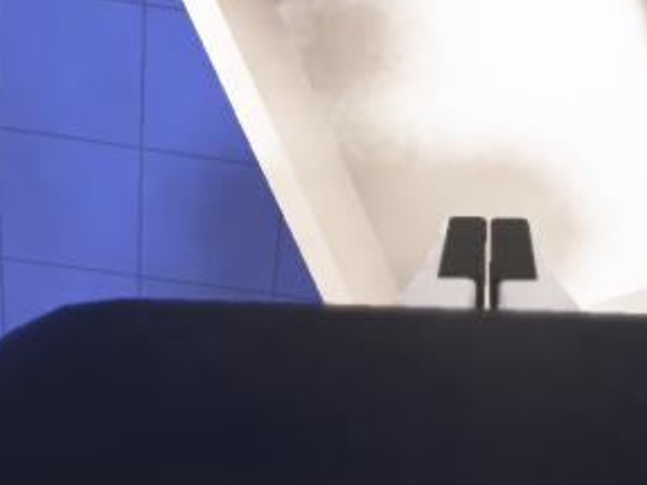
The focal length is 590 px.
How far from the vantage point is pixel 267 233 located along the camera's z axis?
21.4 centimetres

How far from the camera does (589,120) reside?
0.17 m

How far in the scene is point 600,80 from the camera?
0.537 feet

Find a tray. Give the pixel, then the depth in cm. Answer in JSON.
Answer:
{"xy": [521, 75], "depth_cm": 16.9}

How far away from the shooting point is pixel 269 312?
6.1cm
